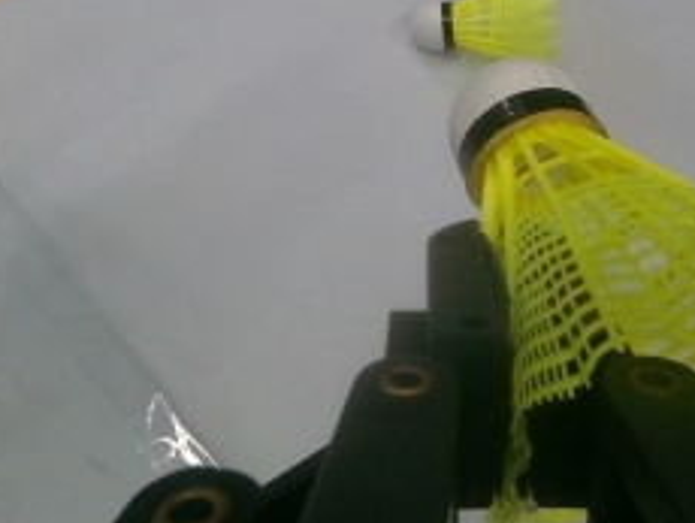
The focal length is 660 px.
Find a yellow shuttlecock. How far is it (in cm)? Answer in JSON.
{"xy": [503, 19], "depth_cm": 35.5}
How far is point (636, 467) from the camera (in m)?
0.063
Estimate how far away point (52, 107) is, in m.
0.320
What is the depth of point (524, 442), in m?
0.079
